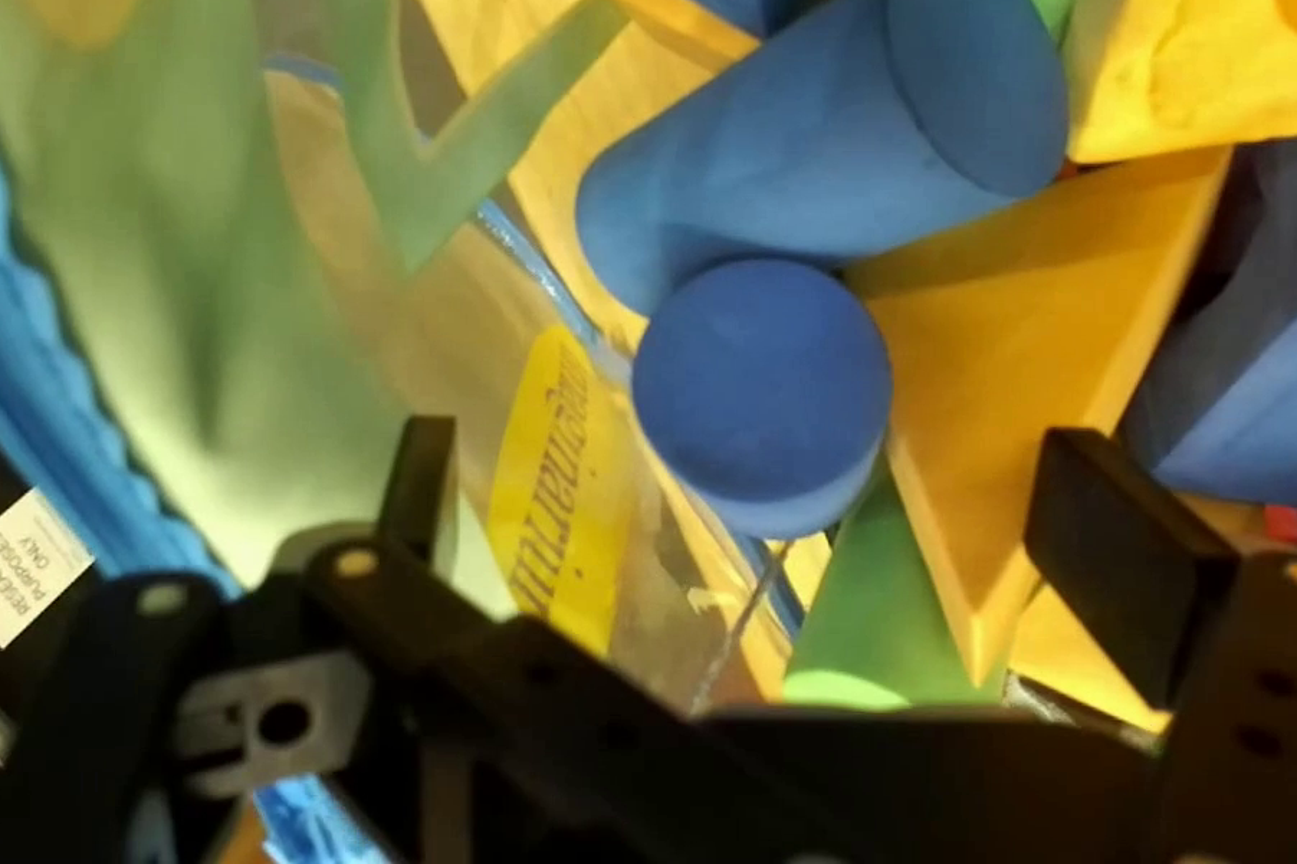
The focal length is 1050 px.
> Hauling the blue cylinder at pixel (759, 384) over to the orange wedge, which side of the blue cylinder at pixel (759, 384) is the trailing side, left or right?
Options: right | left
left
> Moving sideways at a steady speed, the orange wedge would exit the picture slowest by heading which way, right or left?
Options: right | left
left
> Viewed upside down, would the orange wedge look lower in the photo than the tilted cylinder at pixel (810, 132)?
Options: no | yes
no
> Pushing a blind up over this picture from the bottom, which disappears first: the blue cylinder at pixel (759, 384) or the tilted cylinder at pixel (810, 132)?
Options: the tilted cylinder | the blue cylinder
the blue cylinder
